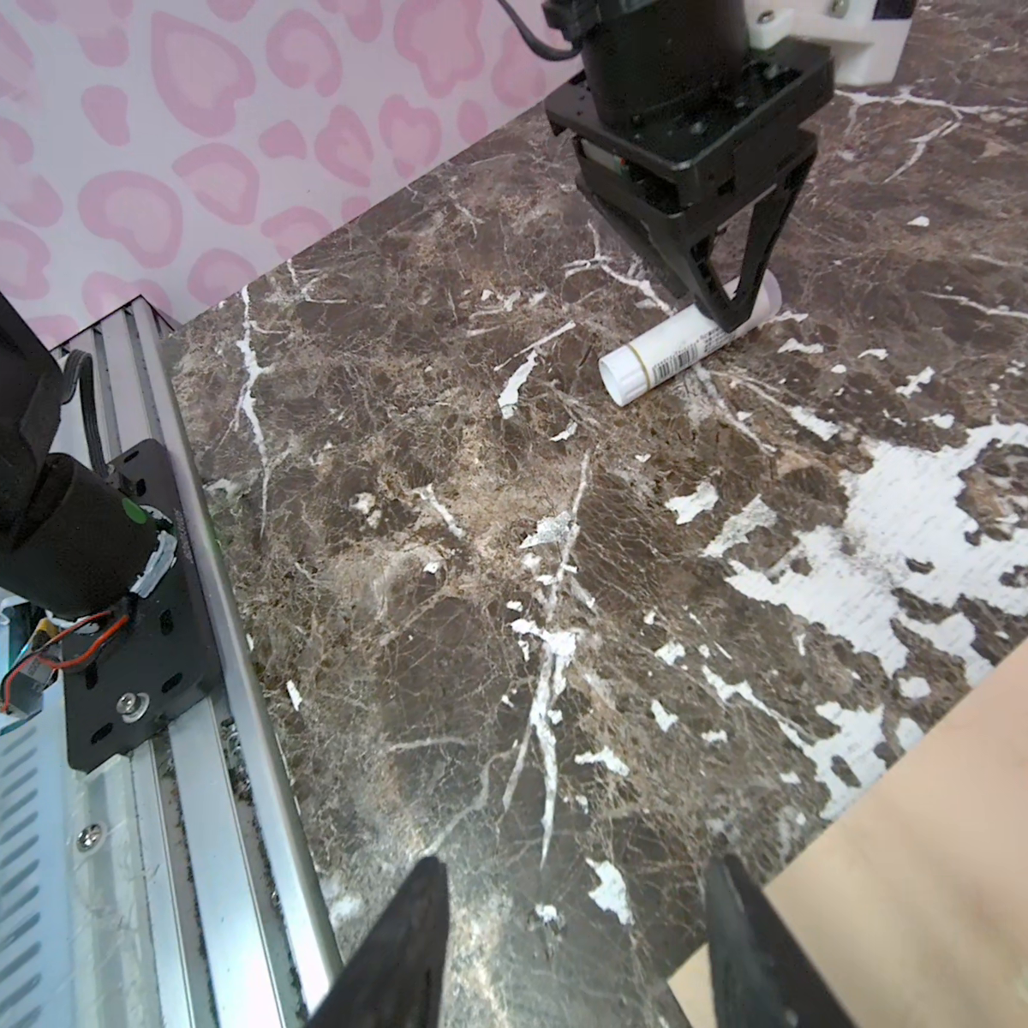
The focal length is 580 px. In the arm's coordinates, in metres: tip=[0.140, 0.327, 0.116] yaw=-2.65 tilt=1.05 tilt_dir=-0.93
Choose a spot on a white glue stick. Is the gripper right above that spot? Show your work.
White glue stick: pixel (688, 337)
Spot straight below the gripper: (657, 873)
Gap right in the picture ≈ 0.037 m
Gap up in the picture ≈ 0.215 m
Picture right, in the arm's axes = (cos(yaw), sin(yaw)) = (cos(-2.65), sin(-2.65)) = (-0.882, -0.472)
Picture up, in the arm's axes = (-sin(yaw), cos(yaw)) = (0.472, -0.882)
Move = gap right * picture right + gap up * picture up = 0.037 * (-0.882, -0.472) + 0.215 * (0.472, -0.882) = (0.069, -0.207) m
New position = tip + move = (0.140, 0.327) + (0.069, -0.207) = (0.209, 0.120) m
Length of the move = sqrt(0.069^2 + (-0.207)^2) = 0.218 m
Lined up (within 0.02 m)? 0.218 >= 0.02, so no
